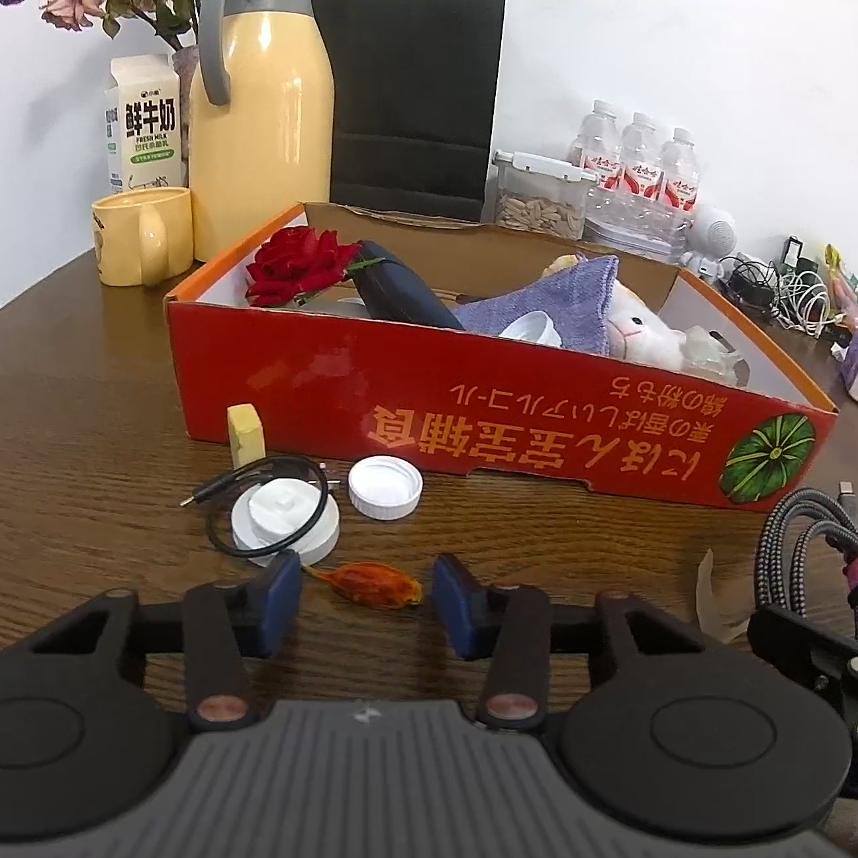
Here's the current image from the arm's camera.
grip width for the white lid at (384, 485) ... 3.0 cm.
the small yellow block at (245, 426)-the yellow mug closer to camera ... The small yellow block.
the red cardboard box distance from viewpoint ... 19.6 cm.
